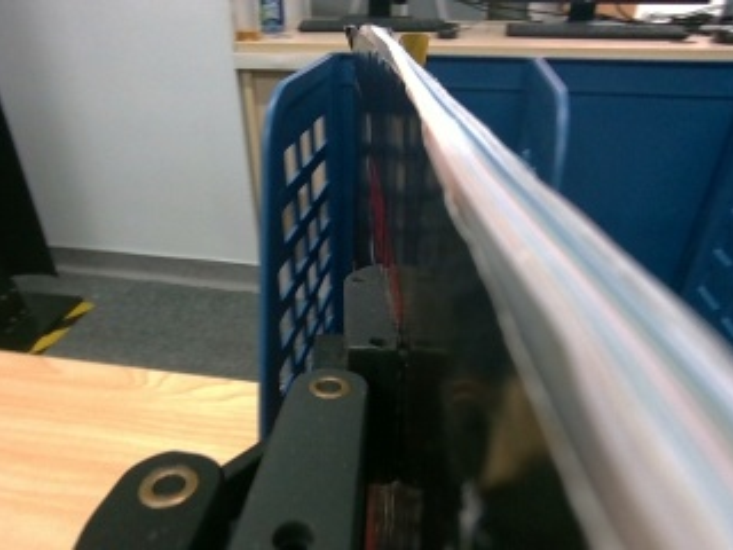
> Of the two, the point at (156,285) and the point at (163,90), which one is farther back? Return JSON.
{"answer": "point at (156,285)"}
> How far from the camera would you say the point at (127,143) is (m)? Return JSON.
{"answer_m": 1.43}
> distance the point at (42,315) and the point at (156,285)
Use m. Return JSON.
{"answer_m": 0.34}
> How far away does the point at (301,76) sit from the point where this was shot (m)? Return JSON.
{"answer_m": 0.17}
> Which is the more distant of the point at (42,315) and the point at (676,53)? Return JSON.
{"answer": "point at (42,315)"}
